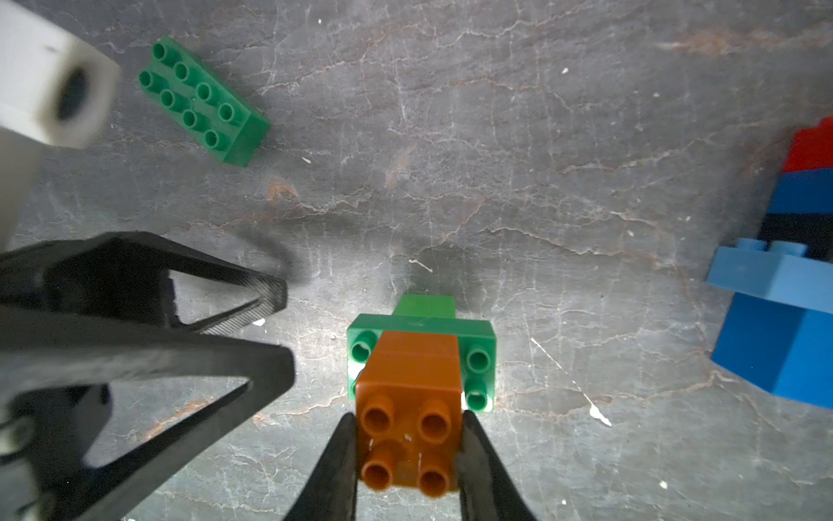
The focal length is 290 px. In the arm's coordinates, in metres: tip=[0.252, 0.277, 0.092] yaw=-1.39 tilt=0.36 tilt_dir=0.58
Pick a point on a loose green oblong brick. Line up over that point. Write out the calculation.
Loose green oblong brick: pixel (203, 102)
Spot straight below the gripper: (410, 425)
Error right in the image: about -0.124 m
Error up in the image: about 0.119 m
Image right, in the arm's axes = (cos(yaw), sin(yaw)) = (cos(-1.39), sin(-1.39)) = (0.180, -0.984)
Image up, in the arm's axes = (-sin(yaw), cos(yaw)) = (0.984, 0.180)
Move = error right * image right + error up * image up = -0.124 * (0.180, -0.984) + 0.119 * (0.984, 0.180) = (0.095, 0.143) m
New position = tip + move = (0.252, 0.277) + (0.095, 0.143) = (0.347, 0.420) m
Length of the move = sqrt(0.095^2 + 0.143^2) = 0.172 m
Already lined up (within 0.02 m)? 0.172 >= 0.02, so no
